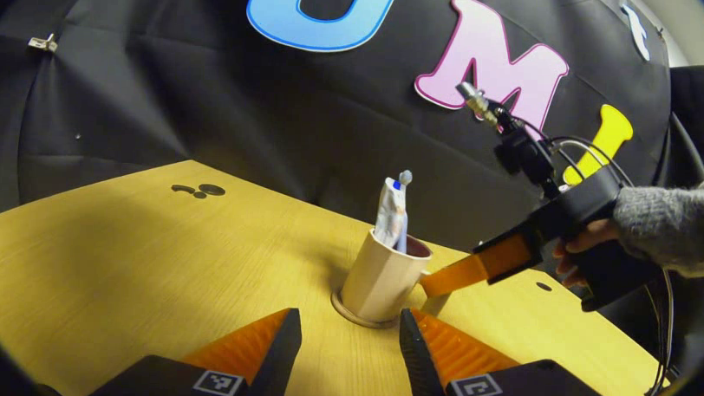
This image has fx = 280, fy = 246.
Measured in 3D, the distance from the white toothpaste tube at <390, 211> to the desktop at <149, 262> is 10.3 inches.
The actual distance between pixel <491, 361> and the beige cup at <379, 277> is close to 7.1 inches.
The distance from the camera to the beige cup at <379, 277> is 10.3 inches.
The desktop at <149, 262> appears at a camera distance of 8.6 inches.
